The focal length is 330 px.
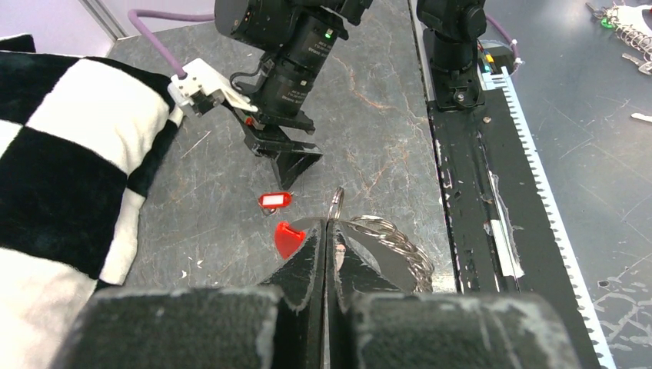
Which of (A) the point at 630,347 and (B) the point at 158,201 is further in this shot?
(B) the point at 158,201

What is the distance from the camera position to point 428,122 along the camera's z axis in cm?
50.3

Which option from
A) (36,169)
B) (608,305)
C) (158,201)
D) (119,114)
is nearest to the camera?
(608,305)

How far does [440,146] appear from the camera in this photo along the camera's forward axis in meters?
0.476

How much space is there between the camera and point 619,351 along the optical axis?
1.038 ft

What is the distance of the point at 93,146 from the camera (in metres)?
0.445

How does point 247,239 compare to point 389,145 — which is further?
point 389,145

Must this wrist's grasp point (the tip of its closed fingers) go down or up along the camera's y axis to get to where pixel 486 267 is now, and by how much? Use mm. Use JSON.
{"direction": "down", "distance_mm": 75}

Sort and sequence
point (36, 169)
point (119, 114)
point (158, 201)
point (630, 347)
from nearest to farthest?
point (630, 347), point (36, 169), point (119, 114), point (158, 201)

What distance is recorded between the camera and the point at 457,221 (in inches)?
16.33

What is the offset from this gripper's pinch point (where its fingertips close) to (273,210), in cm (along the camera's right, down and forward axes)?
(-8.1, 1.6, 32.5)

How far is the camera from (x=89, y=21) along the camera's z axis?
0.779 m

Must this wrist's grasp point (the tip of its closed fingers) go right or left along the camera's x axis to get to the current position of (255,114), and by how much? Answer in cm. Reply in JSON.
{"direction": "left", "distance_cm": 7.5}

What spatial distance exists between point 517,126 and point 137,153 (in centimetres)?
56.3

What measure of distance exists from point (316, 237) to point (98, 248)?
1.394 ft

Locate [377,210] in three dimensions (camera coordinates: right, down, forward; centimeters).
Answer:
(6.2, 3.3, 44.4)

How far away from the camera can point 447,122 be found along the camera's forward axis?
49.6cm

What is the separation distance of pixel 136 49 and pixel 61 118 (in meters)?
0.431

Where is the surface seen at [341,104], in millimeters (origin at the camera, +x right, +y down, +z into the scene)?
(17, -135, 556)

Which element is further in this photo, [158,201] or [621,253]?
[158,201]

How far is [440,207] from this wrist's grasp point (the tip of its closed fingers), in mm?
314

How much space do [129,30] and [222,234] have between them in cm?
69.3

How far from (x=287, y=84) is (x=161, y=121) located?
31.3 cm

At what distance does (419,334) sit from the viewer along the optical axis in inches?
1.22

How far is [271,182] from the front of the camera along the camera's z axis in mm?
500

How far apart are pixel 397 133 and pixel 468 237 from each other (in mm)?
187

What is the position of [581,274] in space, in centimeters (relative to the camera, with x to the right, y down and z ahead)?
(27.1, 9.7, 35.6)
